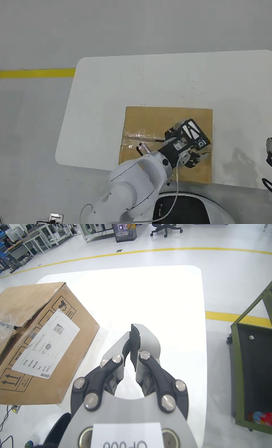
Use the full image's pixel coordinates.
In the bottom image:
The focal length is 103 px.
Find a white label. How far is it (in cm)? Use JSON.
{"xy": [42, 343], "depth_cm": 18.8}
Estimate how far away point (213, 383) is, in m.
0.685
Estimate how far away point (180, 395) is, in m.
0.062
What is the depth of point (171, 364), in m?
0.235
